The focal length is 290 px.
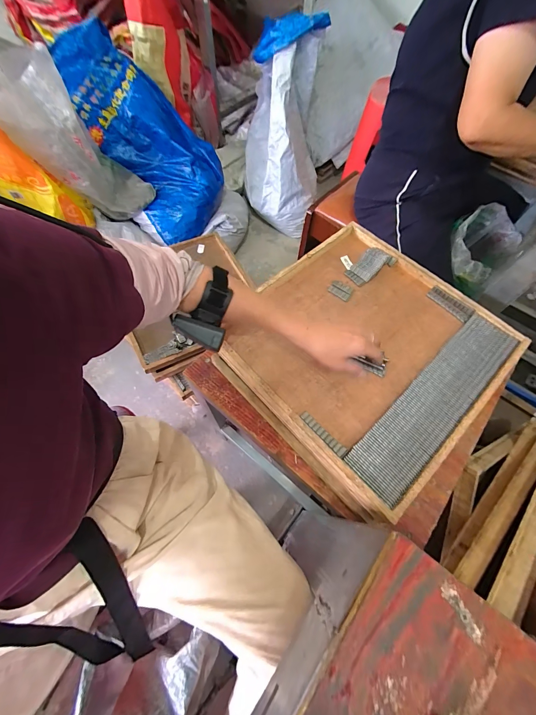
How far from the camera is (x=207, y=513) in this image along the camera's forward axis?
16.56 inches

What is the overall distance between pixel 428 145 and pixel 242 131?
1648mm

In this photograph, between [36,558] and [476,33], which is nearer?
[36,558]

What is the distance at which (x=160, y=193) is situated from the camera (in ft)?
4.024

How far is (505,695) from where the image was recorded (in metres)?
0.217

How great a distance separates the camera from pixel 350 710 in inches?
8.35

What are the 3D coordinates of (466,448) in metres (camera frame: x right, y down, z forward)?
(0.356, 0.163, 0.524)

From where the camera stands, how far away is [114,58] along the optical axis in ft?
3.677

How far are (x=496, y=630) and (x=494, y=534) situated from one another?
28.5 centimetres

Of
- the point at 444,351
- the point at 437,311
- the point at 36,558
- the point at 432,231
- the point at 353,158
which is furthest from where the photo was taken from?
the point at 353,158

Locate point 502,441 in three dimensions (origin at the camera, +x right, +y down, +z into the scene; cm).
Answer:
(49.0, 17.6, 61.1)

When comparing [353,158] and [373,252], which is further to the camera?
[353,158]

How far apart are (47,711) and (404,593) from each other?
0.545 m

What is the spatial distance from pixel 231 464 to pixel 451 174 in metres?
1.014

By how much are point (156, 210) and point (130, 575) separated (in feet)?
4.055

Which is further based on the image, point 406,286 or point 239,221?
point 239,221

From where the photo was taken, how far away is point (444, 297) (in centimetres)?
55.9

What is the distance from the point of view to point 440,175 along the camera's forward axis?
681 mm

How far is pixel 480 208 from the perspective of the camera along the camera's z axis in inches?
32.48

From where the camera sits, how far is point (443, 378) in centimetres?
47.7

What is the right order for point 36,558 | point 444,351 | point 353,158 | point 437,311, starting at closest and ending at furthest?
point 36,558 < point 444,351 < point 437,311 < point 353,158

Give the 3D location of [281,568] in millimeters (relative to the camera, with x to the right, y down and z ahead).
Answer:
(18, 280, 388)

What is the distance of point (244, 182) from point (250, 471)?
53.47 inches
